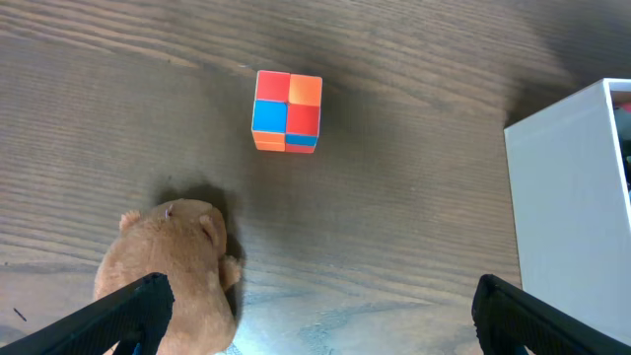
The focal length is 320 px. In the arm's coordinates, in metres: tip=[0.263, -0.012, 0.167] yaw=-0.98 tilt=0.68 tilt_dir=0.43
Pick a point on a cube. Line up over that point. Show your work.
Cube: at (288, 97)
Where the gripper would land: (289, 264)
Error right in the picture ≈ -0.005 m
Error up in the picture ≈ 0.123 m
Picture right, in the arm's axes = (cos(yaw), sin(yaw)) = (cos(-0.98), sin(-0.98)) = (0.557, -0.830)
Picture up, in the arm's axes = (-sin(yaw), cos(yaw)) = (0.830, 0.557)
Move = error right · picture right + error up · picture up = -0.005 · (0.557, -0.830) + 0.123 · (0.830, 0.557) = (0.099, 0.073) m
Goal = tip + move = (0.263, -0.012) + (0.099, 0.073) = (0.362, 0.061) m
Length of the move = √(0.099² + 0.073²) = 0.123 m
Lined up already (within 0.02 m)? 0.123 ≥ 0.02, so no
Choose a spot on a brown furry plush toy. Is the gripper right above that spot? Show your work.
Brown furry plush toy: at (170, 243)
Where the gripper would land: (289, 264)
Error right in the picture ≈ -0.073 m
Error up in the picture ≈ 0.014 m
Picture right, in the arm's axes = (cos(yaw), sin(yaw)) = (cos(-0.98), sin(-0.98)) = (0.557, -0.830)
Picture up, in the arm's axes = (-sin(yaw), cos(yaw)) = (0.830, 0.557)
Move = error right · picture right + error up · picture up = -0.073 · (0.557, -0.830) + 0.014 · (0.830, 0.557) = (-0.029, 0.068) m
Goal = tip + move = (0.263, -0.012) + (-0.029, 0.068) = (0.234, 0.056) m
Length of the move = √((-0.029)² + 0.068²) = 0.074 m
Lined up (within 0.02 m)? 0.074 ≥ 0.02, so no
